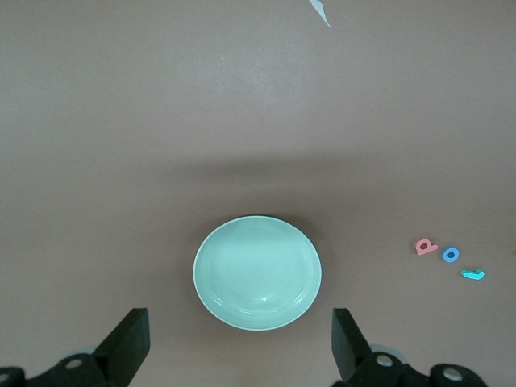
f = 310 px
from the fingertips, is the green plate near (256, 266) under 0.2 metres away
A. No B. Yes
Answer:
A.
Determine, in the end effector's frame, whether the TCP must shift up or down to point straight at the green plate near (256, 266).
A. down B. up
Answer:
A.
